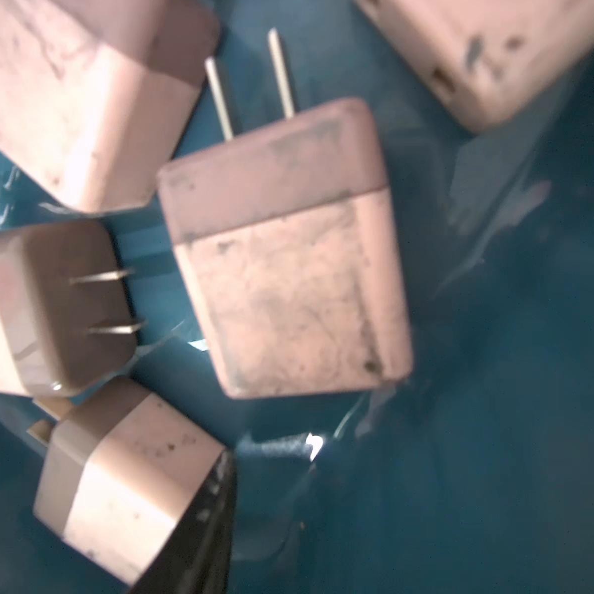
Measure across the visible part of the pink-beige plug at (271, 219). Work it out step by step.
True span ≈ 4.4 cm
Endpoints: (172, 241), (390, 194)
Span in pixels = √((390 - 172)² + (241 - 194)²) = 223 px
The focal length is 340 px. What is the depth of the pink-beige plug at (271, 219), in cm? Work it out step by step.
Depth = focal length · true span / span in pixels = 340 · 4.4 / 223 = 6.7 cm
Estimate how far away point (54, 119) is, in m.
0.07
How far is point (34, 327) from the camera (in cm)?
9.4
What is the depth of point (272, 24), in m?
0.07
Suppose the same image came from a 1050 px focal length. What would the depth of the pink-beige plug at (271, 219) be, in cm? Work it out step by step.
Depth = focal length · true span / span in pixels = 1050 · 4.4 / 223 = 20.7 cm
